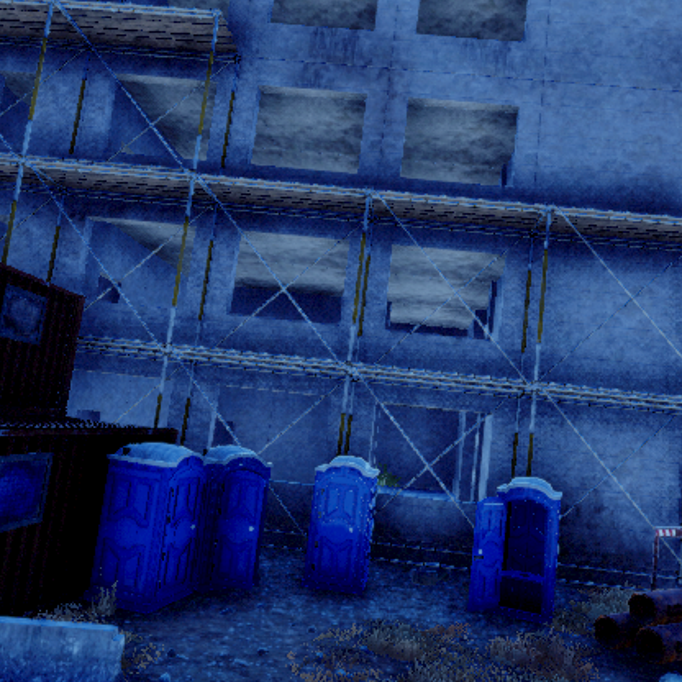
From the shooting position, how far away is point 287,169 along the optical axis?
557 inches

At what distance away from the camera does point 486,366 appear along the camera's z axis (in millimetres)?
12662

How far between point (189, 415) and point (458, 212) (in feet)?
27.0

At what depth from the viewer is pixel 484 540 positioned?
8782 mm

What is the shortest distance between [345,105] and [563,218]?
7409 millimetres

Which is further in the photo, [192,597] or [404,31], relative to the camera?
[404,31]

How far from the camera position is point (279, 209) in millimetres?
13723

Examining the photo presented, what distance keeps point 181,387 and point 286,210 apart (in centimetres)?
518

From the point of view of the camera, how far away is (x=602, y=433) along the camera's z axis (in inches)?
474

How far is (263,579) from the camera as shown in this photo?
32.4 feet

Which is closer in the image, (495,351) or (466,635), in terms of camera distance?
(466,635)

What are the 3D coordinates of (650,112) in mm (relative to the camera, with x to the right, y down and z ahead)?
(7988, -5847, 13264)

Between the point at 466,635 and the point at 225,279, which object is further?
the point at 225,279

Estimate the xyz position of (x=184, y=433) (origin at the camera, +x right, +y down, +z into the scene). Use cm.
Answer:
(-375, 231, 1302)

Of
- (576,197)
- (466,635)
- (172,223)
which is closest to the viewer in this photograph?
(466,635)

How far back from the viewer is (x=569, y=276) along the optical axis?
12796mm

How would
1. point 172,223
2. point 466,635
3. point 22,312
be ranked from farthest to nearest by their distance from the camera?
point 172,223
point 22,312
point 466,635

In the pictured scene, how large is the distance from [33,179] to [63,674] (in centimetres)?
1249

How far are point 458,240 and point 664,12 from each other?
8221 mm

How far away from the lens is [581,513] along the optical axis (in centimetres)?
1179

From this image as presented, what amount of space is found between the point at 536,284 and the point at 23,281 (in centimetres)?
1101

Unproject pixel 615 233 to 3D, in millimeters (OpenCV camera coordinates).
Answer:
(6632, -2551, 12271)

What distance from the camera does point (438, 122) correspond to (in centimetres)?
1578
